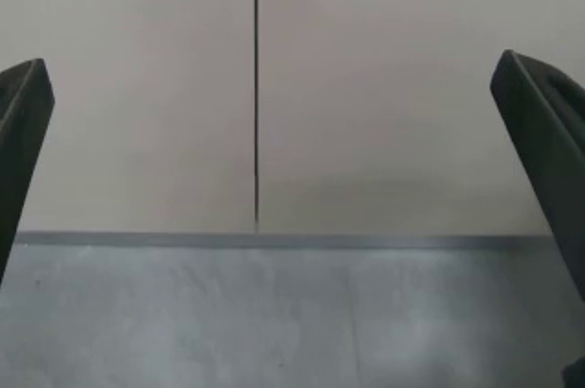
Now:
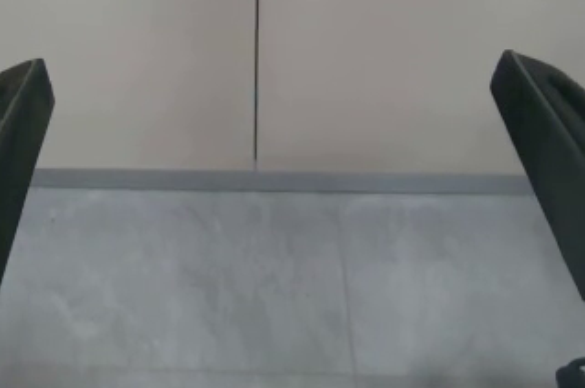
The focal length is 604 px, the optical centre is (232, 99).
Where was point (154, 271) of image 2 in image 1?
[148, 342]
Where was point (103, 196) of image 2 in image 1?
[93, 255]
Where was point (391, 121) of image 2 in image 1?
[406, 184]
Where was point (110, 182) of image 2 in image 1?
[100, 239]
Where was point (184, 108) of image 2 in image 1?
[177, 173]
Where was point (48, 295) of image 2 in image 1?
[32, 371]
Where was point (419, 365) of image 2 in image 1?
out of view
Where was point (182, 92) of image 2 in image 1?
[174, 157]
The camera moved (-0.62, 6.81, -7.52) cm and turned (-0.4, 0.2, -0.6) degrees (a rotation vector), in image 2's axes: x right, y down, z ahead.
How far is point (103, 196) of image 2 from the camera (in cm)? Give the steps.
Match in image 1: (93, 255)
Lens distortion: small
With the camera's turn undone = (93, 255) rotated by (0.4, -0.2, 0.6) degrees = (89, 249)
Disparity in y = 249 − 196 = 53 px
Pixels from centre = 249 − 99 = 150 px
Depth = (focal length × move down − pixels from centre × move ahead) / disparity = (604 × 6.81 − 150 × (-7.52)) / 53 = (4113.24 − (-1128)) / 53 = 5241.24 / 53 = 98.9 cm
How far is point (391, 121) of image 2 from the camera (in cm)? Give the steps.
Match in image 1: (406, 184)
Lens distortion: small
With the camera's turn undone = (406, 184) rotated by (0.4, -0.2, 0.6) degrees = (403, 181)
Disparity in y = 181 − 121 = 60 px
Pixels from centre = 181 − 99 = 82 px
Depth = (focal length × move down − pixels from centre × move ahead) / disparity = (604 × 6.81 − 82 × (-7.52)) / 60 = (4113.24 − (-616.64)) / 60 = 4729.88 / 60 = 78.8 cm
